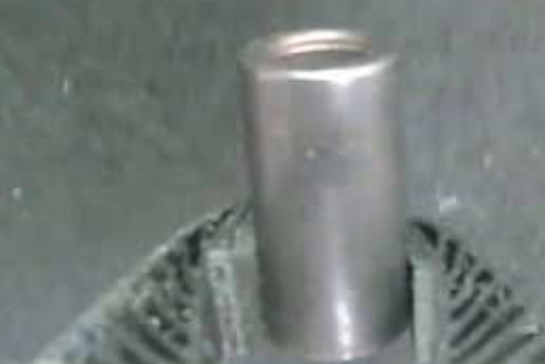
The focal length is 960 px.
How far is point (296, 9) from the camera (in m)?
0.155
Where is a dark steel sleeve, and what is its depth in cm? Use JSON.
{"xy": [317, 92], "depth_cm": 10.9}
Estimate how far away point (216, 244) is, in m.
0.117
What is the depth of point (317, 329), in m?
0.114
